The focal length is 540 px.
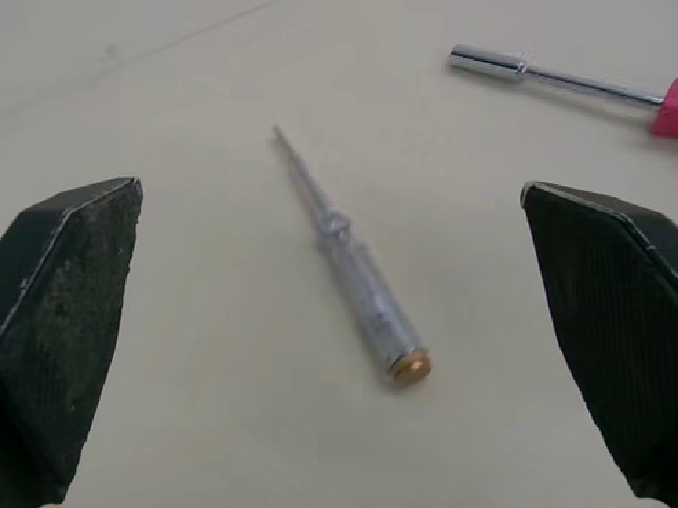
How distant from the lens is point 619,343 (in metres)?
0.07

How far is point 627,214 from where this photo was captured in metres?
0.07

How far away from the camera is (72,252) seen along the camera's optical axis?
6.8 centimetres

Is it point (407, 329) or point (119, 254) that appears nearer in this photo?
point (119, 254)

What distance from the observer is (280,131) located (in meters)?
0.25

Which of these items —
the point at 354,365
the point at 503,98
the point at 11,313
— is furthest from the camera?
the point at 503,98

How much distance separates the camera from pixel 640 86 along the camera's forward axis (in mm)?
220

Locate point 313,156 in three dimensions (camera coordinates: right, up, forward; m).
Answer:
(-0.011, 0.043, 0.235)

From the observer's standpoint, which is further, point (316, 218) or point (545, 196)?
point (316, 218)

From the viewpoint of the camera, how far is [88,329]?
7.3 centimetres

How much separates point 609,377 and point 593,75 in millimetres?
193

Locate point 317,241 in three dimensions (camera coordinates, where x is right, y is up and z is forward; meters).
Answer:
(-0.008, 0.005, 0.204)

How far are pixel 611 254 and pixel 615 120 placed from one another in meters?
0.16

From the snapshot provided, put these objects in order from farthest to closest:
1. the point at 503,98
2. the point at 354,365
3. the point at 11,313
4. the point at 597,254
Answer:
the point at 503,98, the point at 354,365, the point at 597,254, the point at 11,313

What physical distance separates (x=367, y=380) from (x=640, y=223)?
10.6 centimetres

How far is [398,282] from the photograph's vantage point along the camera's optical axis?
0.604 ft

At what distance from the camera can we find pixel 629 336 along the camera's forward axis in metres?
0.07

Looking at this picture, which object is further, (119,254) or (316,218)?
(316,218)

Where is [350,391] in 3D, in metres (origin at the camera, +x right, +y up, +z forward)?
(0.003, -0.041, 0.163)

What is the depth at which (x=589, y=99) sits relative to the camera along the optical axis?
221mm

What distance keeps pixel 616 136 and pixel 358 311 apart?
0.12 meters
